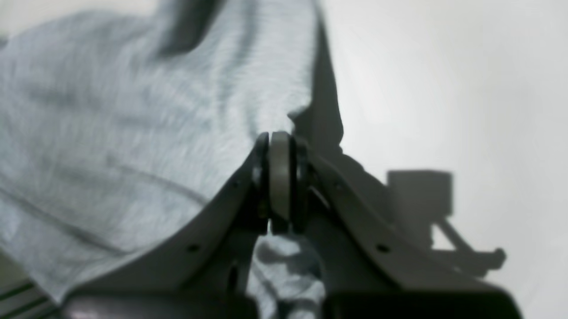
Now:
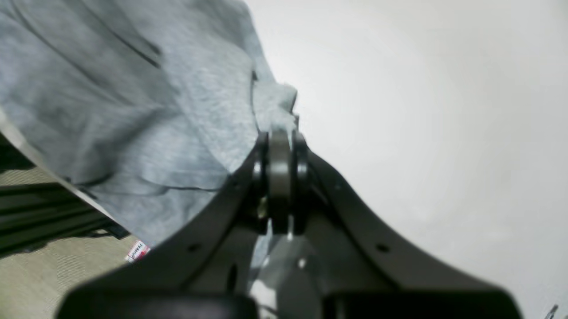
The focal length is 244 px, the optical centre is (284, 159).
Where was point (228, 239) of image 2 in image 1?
on the gripper
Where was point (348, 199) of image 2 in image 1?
on the gripper
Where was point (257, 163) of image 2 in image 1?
on the gripper
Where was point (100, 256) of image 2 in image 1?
hidden
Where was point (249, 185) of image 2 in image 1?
on the gripper
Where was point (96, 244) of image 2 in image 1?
hidden
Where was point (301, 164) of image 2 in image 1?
on the gripper
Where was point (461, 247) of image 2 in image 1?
out of view
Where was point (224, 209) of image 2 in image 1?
on the gripper
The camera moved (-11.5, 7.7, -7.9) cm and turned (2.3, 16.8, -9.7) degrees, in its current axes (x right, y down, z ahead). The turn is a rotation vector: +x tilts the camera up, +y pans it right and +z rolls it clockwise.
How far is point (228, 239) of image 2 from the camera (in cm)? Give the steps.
Same point in image 1: it moves with the camera, so can't triangulate
Depth by eye ≈ 6.5 cm
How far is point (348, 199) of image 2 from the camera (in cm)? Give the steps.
Same point in image 1: it moves with the camera, so can't triangulate
Depth by eye ≈ 7.8 cm
